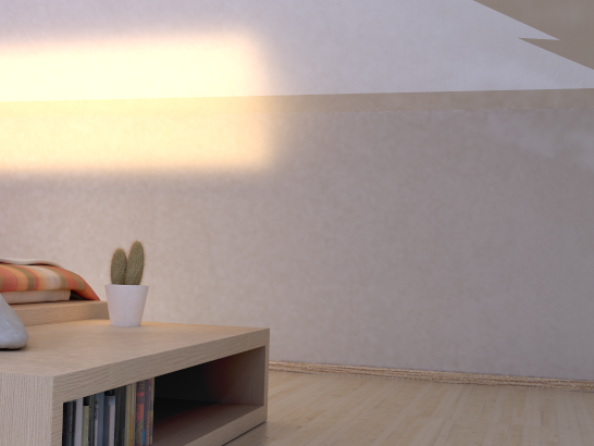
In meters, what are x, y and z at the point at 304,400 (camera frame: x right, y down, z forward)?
(0.03, 0.67, 3.66)

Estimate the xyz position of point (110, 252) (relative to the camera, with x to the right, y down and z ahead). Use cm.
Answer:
(-94, 15, 483)

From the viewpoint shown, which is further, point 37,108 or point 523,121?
point 37,108

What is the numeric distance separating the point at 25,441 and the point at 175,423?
1010mm

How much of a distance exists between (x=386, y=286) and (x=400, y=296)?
8cm

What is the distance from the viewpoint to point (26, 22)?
180 inches

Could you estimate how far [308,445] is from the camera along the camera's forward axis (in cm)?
277

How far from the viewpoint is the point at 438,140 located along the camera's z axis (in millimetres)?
4469

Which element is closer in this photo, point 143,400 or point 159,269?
point 143,400

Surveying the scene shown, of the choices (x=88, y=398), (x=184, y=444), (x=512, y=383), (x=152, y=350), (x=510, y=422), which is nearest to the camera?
(x=88, y=398)

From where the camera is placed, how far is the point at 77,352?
215 centimetres

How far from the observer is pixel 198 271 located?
15.5 ft

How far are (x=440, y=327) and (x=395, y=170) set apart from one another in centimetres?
75

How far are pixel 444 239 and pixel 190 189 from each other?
1.25 meters

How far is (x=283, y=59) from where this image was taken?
14.6 ft

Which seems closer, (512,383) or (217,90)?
(512,383)

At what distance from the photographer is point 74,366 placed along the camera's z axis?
6.23ft

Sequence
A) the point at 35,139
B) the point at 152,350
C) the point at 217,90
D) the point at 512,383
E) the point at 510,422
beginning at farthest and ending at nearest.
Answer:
the point at 35,139
the point at 217,90
the point at 512,383
the point at 510,422
the point at 152,350

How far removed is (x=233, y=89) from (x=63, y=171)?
1014mm

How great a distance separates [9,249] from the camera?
4966 mm

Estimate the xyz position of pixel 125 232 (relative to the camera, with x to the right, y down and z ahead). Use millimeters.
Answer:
(-863, 47, 4814)

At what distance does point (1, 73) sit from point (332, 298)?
6.62 feet

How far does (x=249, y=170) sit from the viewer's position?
4.68 metres
